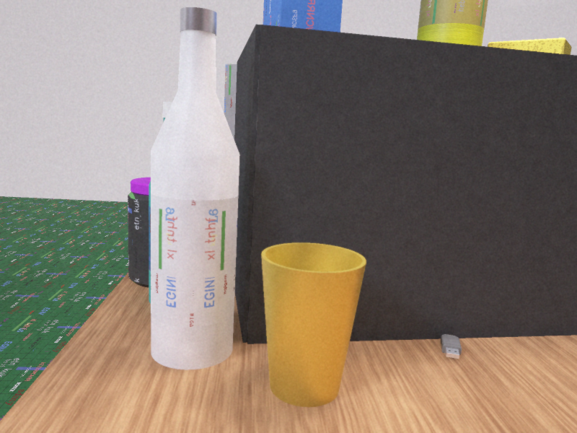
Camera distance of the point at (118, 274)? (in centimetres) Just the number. 272.7
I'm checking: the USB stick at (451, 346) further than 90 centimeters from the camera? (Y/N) N.
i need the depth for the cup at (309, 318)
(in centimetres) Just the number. 33.3
